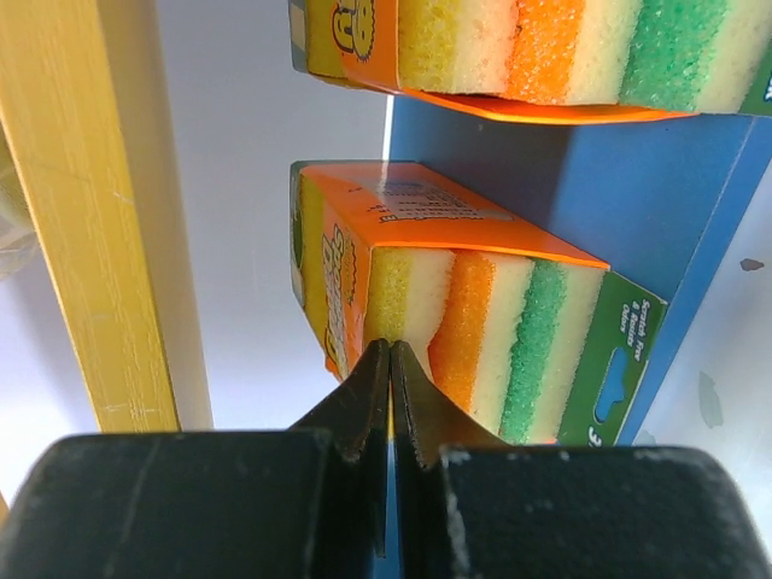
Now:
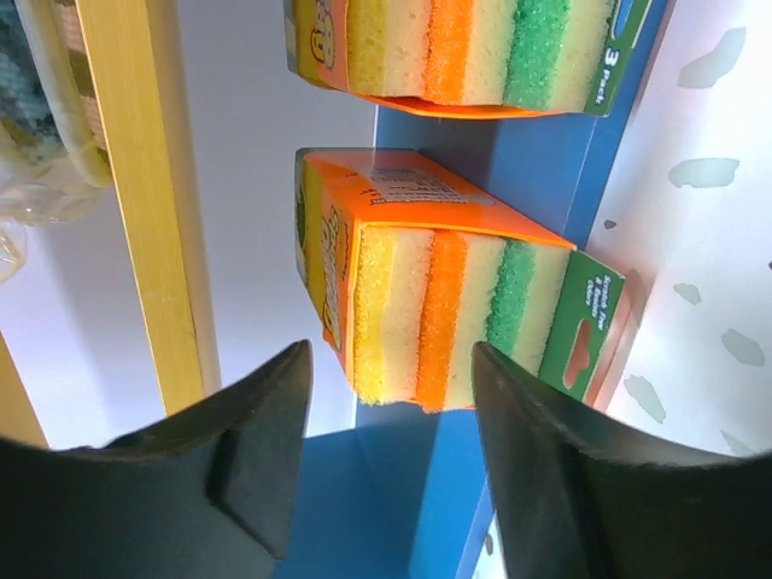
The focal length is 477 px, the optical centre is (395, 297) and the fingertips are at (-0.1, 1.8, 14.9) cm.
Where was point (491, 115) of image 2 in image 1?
[592, 119]
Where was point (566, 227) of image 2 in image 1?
[689, 268]
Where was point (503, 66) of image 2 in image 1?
[625, 49]
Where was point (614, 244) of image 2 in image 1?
[749, 289]
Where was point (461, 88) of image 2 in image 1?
[567, 81]
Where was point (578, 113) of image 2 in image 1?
[724, 115]
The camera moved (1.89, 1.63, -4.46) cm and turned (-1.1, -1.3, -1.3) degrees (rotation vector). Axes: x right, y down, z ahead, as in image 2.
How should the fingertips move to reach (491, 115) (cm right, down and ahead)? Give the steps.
Same point in image 1: (592, 119)
Lens distortion: small
Without the rotation = (592, 119) rotated by (1.1, 1.3, 1.3) degrees = (610, 111)
Disparity in x = 610 - 491 = 119 px
Pixels from centre = 610 - 395 = 215 px
Depth = (focal length × move right - pixels from centre × move ahead) / disparity = (477 × 1.89 - 215 × (-4.46)) / 119 = (901.53 - (-958.9)) / 119 = 1860.43 / 119 = 15.6 cm
Right of the camera = (x - centre x) × depth / focal length = (491 - 395) × 15.6 / 477 = 3.1 cm
Down from the camera = (y - centre y) × depth / focal length = (115 - 297) × 15.6 / 477 = -6.0 cm
Offset = (right, down, depth) - fingertips = (3.1, -6.0, 15.6) - (-0.1, 1.8, 14.9) = (3.2, -7.8, 0.7) cm
Between the fingers? no
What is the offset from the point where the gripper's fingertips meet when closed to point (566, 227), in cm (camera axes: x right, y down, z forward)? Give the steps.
Same point in image 1: (689, 268)
Lens distortion: small
Without the rotation = (689, 268) rotated by (1.1, 1.3, 1.3) degrees = (705, 265)
Disparity in x = 705 - 566 = 139 px
Pixels from centre = 705 - 395 = 310 px
Depth = (focal length × move right - pixels from centre × move ahead) / disparity = (477 × 1.89 - 310 × (-4.46)) / 139 = (901.53 - (-1382.6)) / 139 = 2284.13 / 139 = 16.4 cm
Right of the camera = (x - centre x) × depth / focal length = (566 - 395) × 16.4 / 477 = 5.9 cm
Down from the camera = (y - centre y) × depth / focal length = (227 - 297) × 16.4 / 477 = -2.4 cm
Offset = (right, down, depth) - fingertips = (5.9, -2.4, 16.4) - (-0.1, 1.8, 14.9) = (6.0, -4.2, 1.5) cm
Between the fingers? no
